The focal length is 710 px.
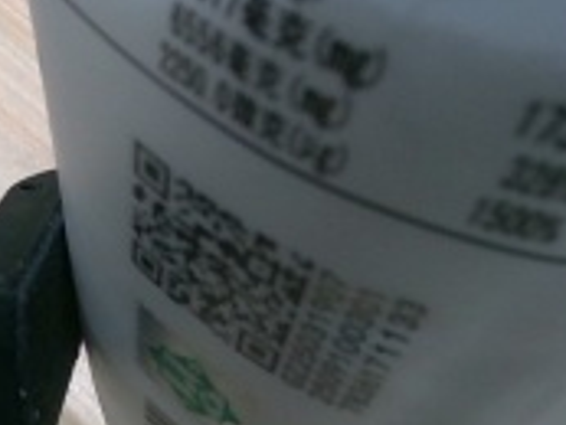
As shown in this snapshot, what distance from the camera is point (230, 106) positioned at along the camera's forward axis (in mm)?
47

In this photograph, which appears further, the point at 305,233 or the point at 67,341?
the point at 67,341

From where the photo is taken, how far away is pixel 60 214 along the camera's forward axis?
0.088 meters

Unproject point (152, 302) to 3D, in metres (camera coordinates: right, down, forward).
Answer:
(-0.012, 0.008, 0.066)

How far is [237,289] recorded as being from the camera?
0.192ft

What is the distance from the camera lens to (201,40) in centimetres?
4.5

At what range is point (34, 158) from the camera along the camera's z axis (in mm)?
207

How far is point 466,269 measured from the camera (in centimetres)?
4.9

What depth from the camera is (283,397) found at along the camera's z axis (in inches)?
2.60

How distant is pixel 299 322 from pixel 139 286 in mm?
17

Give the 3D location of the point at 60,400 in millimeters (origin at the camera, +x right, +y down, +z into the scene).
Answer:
(-27, 23, 85)

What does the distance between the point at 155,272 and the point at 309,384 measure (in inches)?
0.65

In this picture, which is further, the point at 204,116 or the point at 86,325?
the point at 86,325

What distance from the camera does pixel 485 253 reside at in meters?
0.048

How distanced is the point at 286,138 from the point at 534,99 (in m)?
0.015

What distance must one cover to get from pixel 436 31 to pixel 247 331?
0.032m

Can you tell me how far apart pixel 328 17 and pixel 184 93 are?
0.040ft

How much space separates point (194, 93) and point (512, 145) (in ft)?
0.066

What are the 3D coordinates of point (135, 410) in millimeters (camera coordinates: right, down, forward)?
(-17, 23, 83)

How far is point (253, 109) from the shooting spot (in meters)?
0.046

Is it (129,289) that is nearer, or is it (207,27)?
(207,27)
